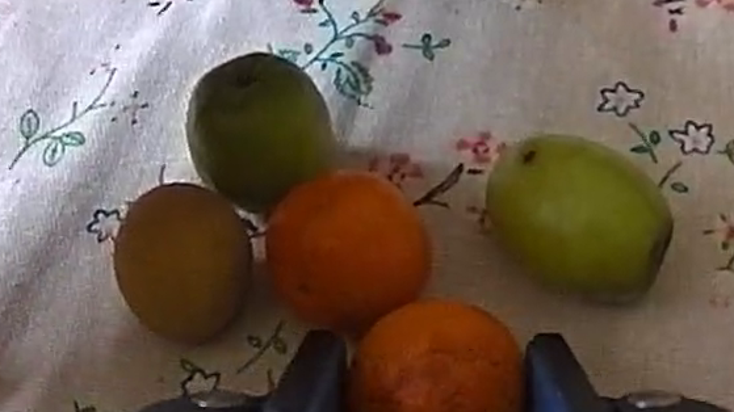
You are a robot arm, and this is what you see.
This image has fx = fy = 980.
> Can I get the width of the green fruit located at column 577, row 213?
3.4 centimetres or so.
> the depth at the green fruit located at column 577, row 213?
It's roughly 16.6 centimetres from the lens.
